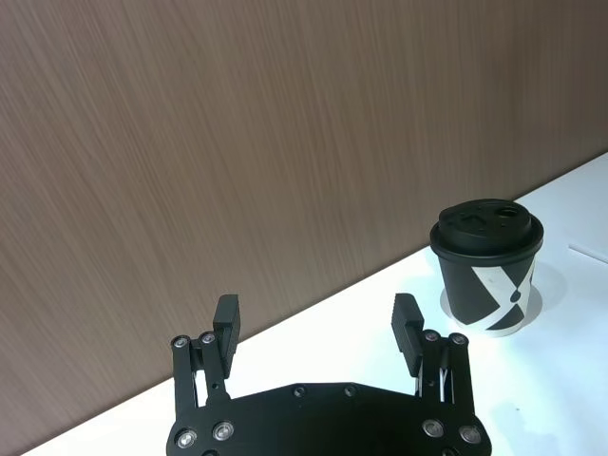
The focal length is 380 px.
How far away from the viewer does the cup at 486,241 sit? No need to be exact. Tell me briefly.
Approximately 29 cm.

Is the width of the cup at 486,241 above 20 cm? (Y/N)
N.

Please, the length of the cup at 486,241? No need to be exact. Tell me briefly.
About 12 cm.

